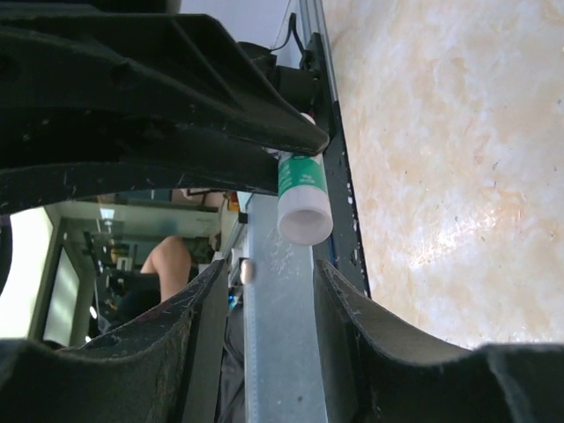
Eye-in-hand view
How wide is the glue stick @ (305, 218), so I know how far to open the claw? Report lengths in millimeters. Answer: roughly 18 mm
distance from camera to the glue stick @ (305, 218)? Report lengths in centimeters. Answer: Roughly 13.3 cm from the viewpoint.
